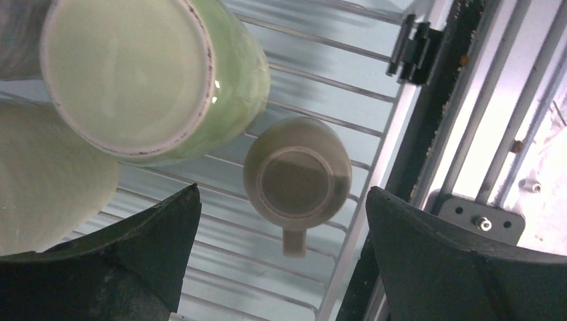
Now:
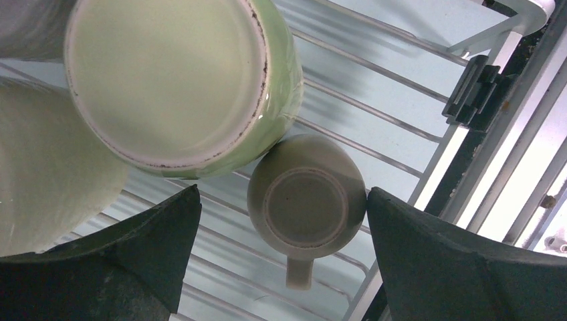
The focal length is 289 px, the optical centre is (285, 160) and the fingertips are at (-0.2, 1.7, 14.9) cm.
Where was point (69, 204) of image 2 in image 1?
[67, 205]
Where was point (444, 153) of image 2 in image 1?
[396, 111]
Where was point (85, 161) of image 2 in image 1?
[77, 163]
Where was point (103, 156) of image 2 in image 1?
[93, 157]
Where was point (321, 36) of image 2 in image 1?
[281, 21]
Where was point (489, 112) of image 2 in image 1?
[428, 66]
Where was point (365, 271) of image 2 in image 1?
[345, 231]
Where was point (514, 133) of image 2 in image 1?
[476, 85]
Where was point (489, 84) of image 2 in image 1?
[424, 40]
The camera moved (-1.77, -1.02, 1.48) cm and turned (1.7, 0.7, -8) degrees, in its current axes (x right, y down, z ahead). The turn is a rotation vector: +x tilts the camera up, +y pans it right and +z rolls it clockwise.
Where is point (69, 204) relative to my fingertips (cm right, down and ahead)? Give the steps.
In image 1: (67, 205)
Lens distortion: small
With the camera's turn undone = (67, 205) rotated by (-1.7, -0.7, 8) degrees = (56, 183)
Disparity in y = 183 - 204 = -21 px
Pixels from centre = 183 - 160 = 23 px
Depth = (focal length * move down - pixels from centre * move ahead) / disparity = (289 * (-1.02) - 23 * 1.48) / (-21) = (-294.78 - 34.04) / (-21) = -328.82 / (-21) = 15.7 cm
Right of the camera: about -11.9 cm
Down from the camera: about 2.4 cm
Offset = (right, down, depth) - fingertips = (-11.9, 2.4, 15.7) - (-0.2, 1.7, 14.9) = (-11.7, 0.7, 0.8) cm
Would the fingertips close on that exact spot? no
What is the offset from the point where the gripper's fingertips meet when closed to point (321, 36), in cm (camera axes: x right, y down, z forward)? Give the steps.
In image 1: (281, 21)
Lens distortion: small
With the camera's turn undone = (281, 21) rotated by (-1.7, -0.7, 8) degrees = (296, 32)
Disparity in x = 296 - 321 = -25 px
Pixels from centre = 296 - 285 = 11 px
Depth = (focal length * move right - pixels from centre * move ahead) / disparity = (289 * (-1.77) - 11 * 1.48) / (-25) = (-511.53 - 16.28) / (-25) = -527.81 / (-25) = 21.1 cm
Right of the camera = (x - centre x) * depth / focal length = (321 - 285) * 21.1 / 289 = 2.6 cm
Down from the camera = (y - centre y) * depth / focal length = (36 - 160) * 21.1 / 289 = -9.1 cm
Offset = (right, down, depth) - fingertips = (2.6, -9.1, 21.1) - (-0.2, 1.7, 14.9) = (2.8, -10.8, 6.2) cm
Would the fingertips close on that exact spot? no
